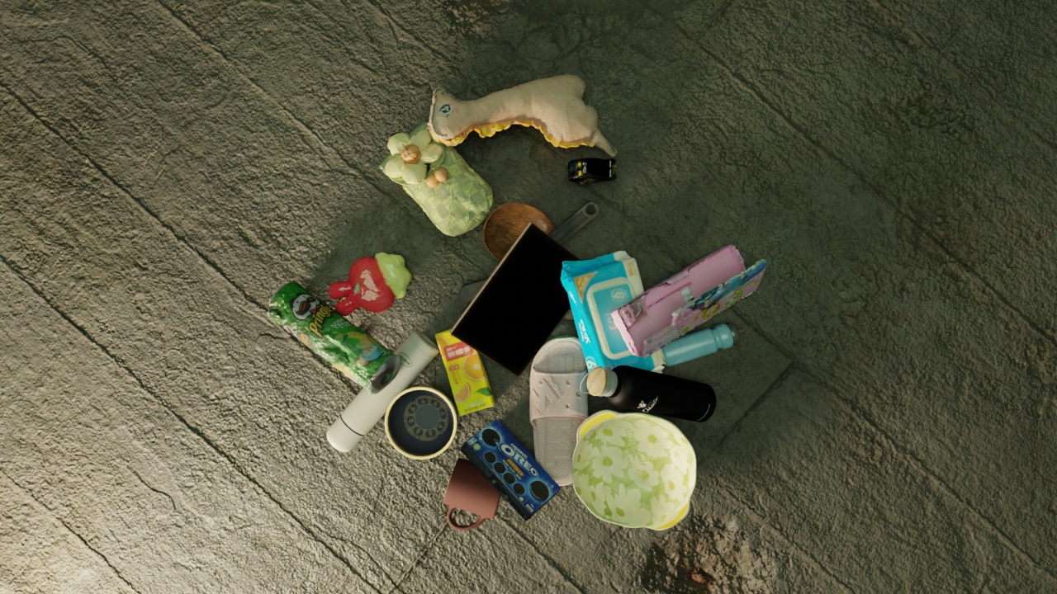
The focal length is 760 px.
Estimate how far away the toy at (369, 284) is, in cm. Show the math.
Opposite edges: (330, 284), (409, 284)
Real span parallel to the image plane ≈ 12.4 cm
Span in pixels = 409 - 330 = 79 px
Depth = focal length × real span / span in pixels = 760 × 12.4 / 79 = 119.3 cm
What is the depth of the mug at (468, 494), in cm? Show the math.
Opposite edges: (464, 459), (464, 530)
Real span parallel to the image plane ≈ 11.2 cm
Span in pixels = 530 - 459 = 71 px
Depth = focal length × real span / span in pixels = 760 × 11.2 / 71 = 119.9 cm
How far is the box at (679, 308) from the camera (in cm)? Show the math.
Opposite edges: (624, 343), (765, 260)
Real span parallel to the image plane ≈ 24.0 cm
Span in pixels = √((765 - 624)² + (343 - 260)²) = 164 px
Depth = focal length × real span / span in pixels = 760 × 24.0 / 164 = 111.2 cm
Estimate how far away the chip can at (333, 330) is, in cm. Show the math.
Opposite edges: (275, 293), (391, 380)
Real span parallel to the image plane ≈ 22.2 cm
Span in pixels = √((391 - 275)² + (380 - 293)²) = 145 px
Depth = focal length × real span / span in pixels = 760 × 22.2 / 145 = 116.4 cm
